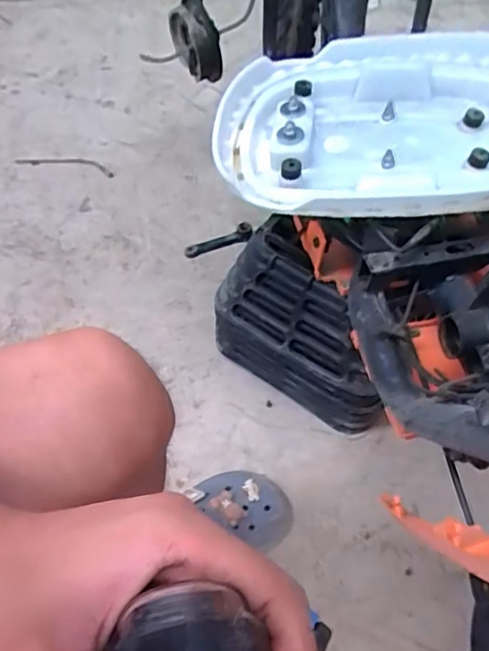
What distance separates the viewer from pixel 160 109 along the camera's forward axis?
1167 millimetres

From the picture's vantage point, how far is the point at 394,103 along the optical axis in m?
0.647

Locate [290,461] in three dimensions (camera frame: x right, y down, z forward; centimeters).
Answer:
(6.3, 18.6, 75.6)

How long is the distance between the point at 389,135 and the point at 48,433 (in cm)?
50.4

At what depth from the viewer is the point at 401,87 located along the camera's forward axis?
66.2 cm

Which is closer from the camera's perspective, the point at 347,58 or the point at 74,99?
the point at 347,58

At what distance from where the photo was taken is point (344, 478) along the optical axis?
735 mm

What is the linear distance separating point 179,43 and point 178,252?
34.3 centimetres

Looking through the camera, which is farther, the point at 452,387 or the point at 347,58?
the point at 347,58

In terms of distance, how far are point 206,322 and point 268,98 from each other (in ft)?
1.120

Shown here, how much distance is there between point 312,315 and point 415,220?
170 mm

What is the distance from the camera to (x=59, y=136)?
108.0cm

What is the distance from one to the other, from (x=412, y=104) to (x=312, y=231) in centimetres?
17.3

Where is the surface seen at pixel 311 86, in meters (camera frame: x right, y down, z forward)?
(0.074, -0.262, 0.667)

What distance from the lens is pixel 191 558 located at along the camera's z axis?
159 mm

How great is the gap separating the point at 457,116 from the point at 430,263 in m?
0.181

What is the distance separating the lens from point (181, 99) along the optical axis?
1190mm

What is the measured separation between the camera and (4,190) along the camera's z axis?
3.293 feet

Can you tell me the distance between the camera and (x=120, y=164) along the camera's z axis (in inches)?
42.53

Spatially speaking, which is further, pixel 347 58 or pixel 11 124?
pixel 11 124

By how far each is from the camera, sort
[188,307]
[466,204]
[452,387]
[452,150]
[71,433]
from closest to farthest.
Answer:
[71,433], [452,387], [466,204], [452,150], [188,307]

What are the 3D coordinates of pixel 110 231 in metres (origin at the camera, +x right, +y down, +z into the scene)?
(-0.226, -0.155, 0.979)

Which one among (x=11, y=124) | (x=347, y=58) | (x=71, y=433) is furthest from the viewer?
(x=11, y=124)
